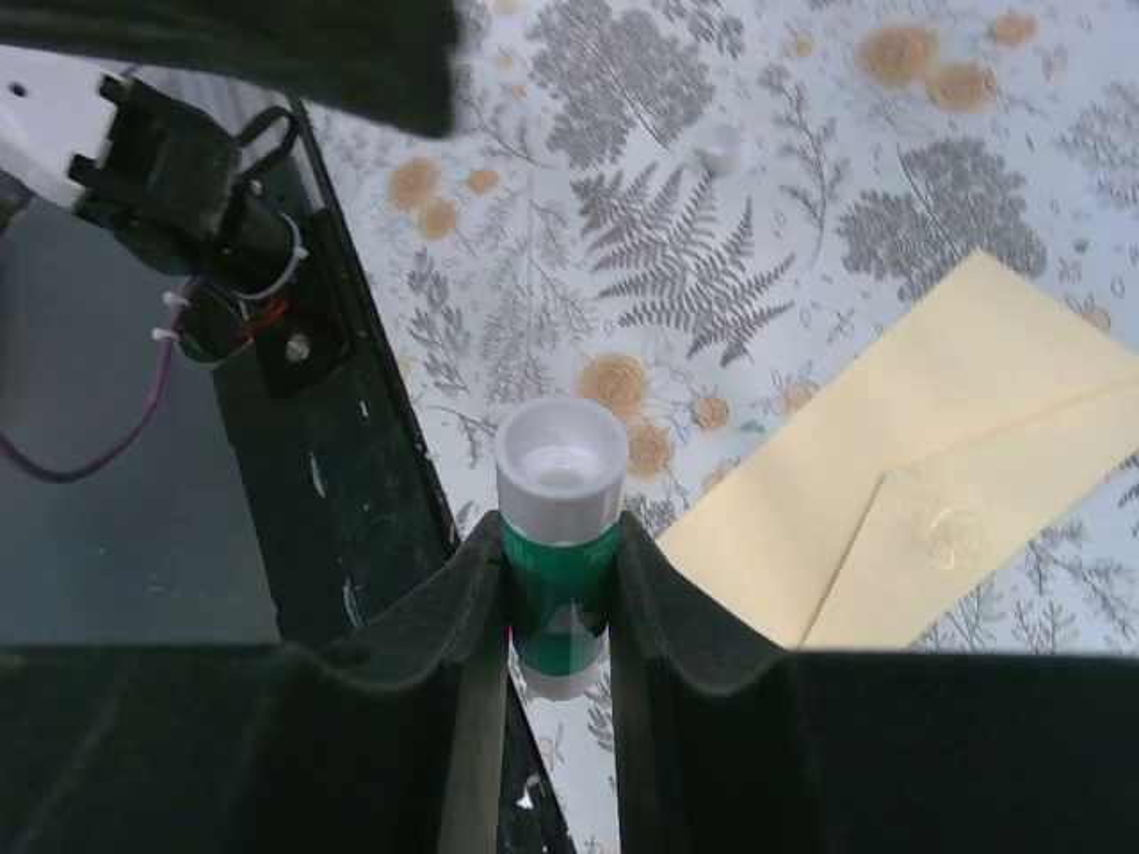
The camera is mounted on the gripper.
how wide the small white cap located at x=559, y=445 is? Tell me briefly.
Around 0.018 metres across.
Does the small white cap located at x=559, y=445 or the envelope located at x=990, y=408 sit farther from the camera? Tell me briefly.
I think the envelope.
